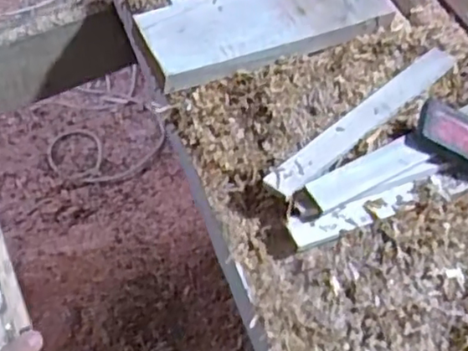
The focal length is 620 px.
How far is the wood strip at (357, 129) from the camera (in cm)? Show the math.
Edge pixels: (274, 190), (450, 54)
True size ≈ 17.9 cm
Size in the image = sqrt((450 - 274)^2 + (190 - 54)^2) = 222 px
Depth = focal length * true size / size in the image = 620 * 17.9 / 222 = 50.0 cm
